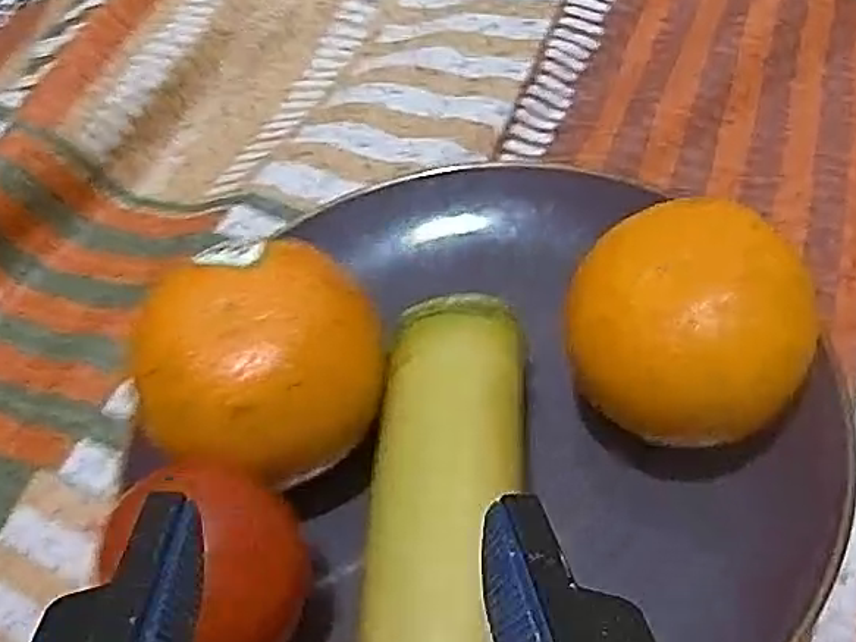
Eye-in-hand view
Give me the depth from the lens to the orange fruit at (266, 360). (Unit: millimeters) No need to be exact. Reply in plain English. Close to 213 millimetres.
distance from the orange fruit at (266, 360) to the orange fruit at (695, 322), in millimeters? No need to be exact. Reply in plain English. roughly 100 millimetres
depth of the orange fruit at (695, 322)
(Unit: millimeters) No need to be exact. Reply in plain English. Approximately 198 millimetres.
